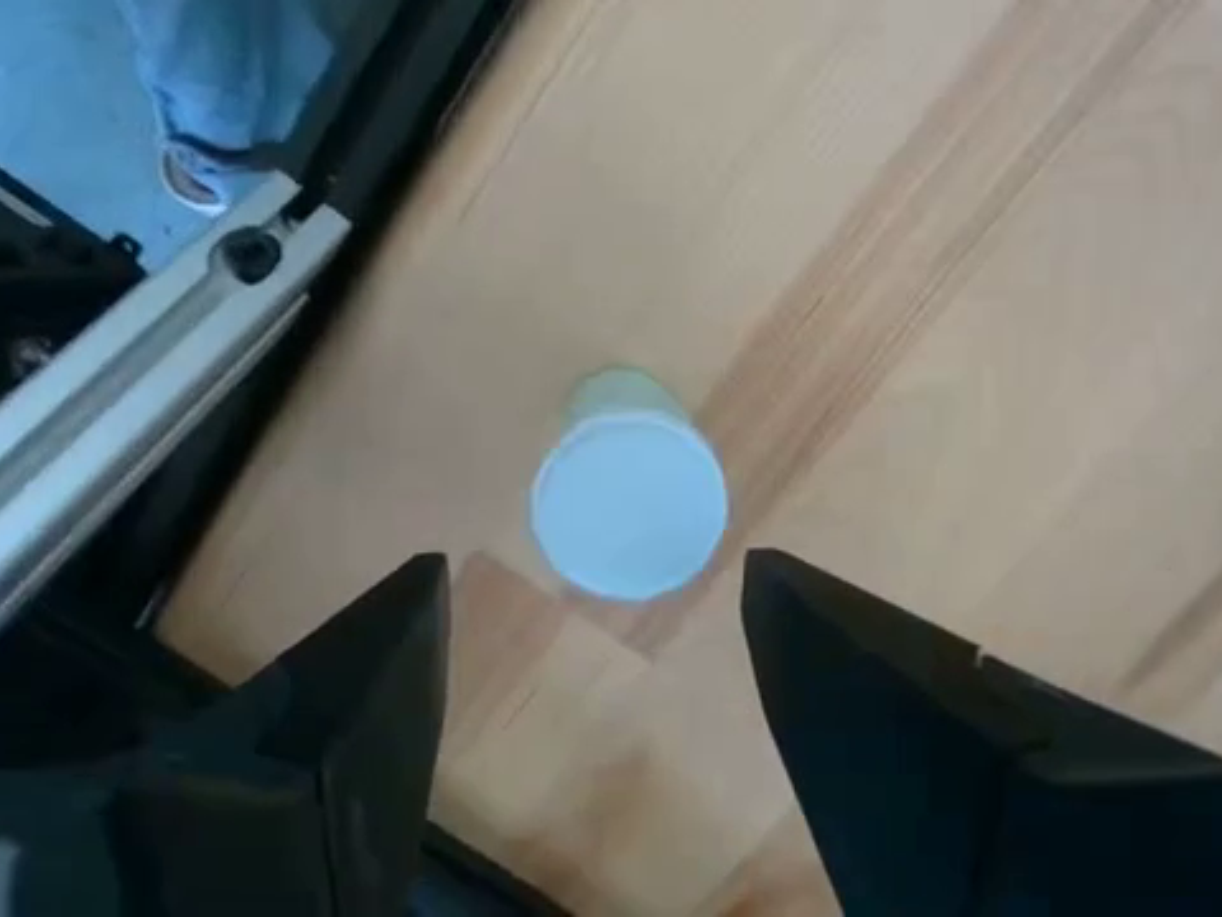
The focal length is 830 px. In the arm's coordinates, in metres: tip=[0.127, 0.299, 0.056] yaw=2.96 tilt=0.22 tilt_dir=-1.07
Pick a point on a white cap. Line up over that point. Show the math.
White cap: pixel (627, 500)
Going straight down, the gripper lands at: (596, 584)
Error right in the image ≈ 0.004 m
Error up in the image ≈ 0.012 m
Image right, in the arm's axes = (cos(yaw), sin(yaw)) = (cos(2.96), sin(2.96)) = (-0.984, 0.181)
Image up, in the arm's axes = (-sin(yaw), cos(yaw)) = (-0.181, -0.984)
Move = error right × image right + error up × image up = 0.004 × (-0.984, 0.181) + 0.012 × (-0.181, -0.984) = (-0.006, -0.011) m
New position = tip + move = (0.127, 0.299) + (-0.006, -0.011) = (0.121, 0.288) m
Distance to move = √((-0.006)² + (-0.011)²) = 0.013 m
Lined up already (within 0.02 m)? 0.013 < 0.02, so yes
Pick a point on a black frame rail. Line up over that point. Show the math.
Black frame rail: pixel (207, 454)
Going straight down, the gripper lands at: (596, 584)
Error right in the image ≈ -0.089 m
Error up in the image ≈ 0.004 m
Image right, in the arm's axes = (cos(yaw), sin(yaw)) = (cos(2.96), sin(2.96)) = (-0.984, 0.181)
Image up, in the arm's axes = (-sin(yaw), cos(yaw)) = (-0.181, -0.984)
Move = error right × image right + error up × image up = -0.089 × (-0.984, 0.181) + 0.004 × (-0.181, -0.984) = (0.087, -0.020) m
New position = tip + move = (0.127, 0.299) + (0.087, -0.020) = (0.214, 0.279) m
Distance to move = √(0.087² + (-0.020)²) = 0.089 m
Lined up already (within 0.02 m)? 0.089 ≥ 0.02, so no
